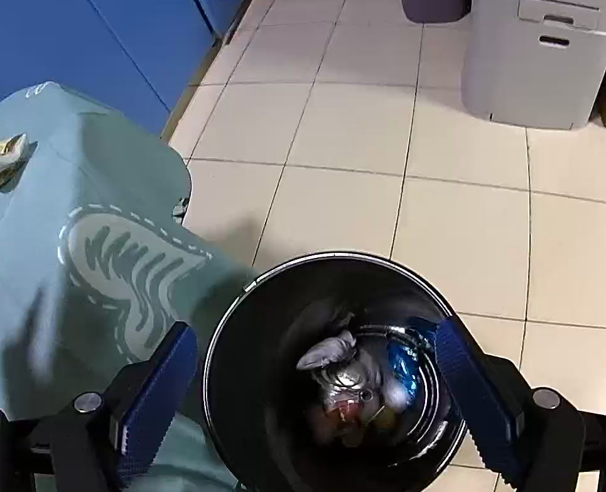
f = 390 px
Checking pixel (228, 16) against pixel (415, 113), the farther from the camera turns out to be pixel (228, 16).
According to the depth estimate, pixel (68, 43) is 66.6 cm from the camera.
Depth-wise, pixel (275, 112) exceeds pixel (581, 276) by 38.1 cm.
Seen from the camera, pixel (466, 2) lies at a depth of 97.4 cm.
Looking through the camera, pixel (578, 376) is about 57.8 cm away.
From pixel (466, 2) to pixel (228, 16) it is 84.5 cm.
